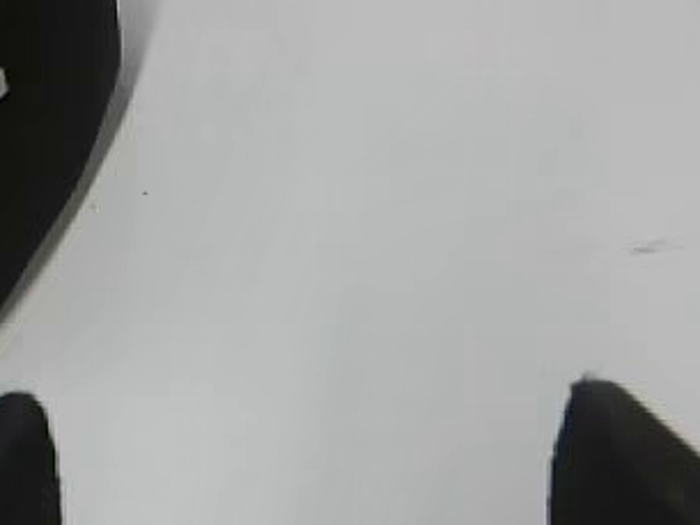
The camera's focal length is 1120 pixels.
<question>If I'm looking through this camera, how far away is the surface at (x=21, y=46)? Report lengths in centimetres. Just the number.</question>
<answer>37.4</answer>
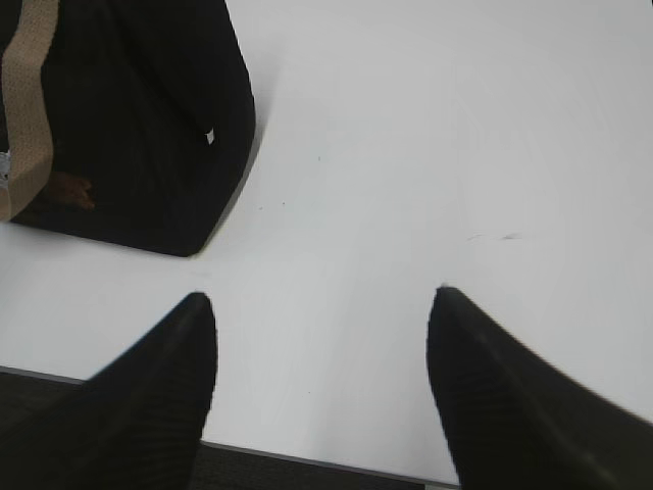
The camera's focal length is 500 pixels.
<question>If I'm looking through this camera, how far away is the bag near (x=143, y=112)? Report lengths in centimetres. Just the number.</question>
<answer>31.7</answer>
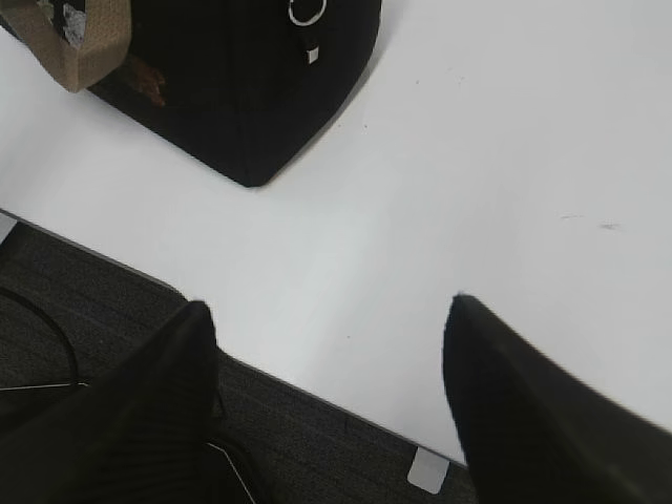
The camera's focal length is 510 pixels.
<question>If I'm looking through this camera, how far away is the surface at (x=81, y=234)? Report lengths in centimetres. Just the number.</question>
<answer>36.1</answer>
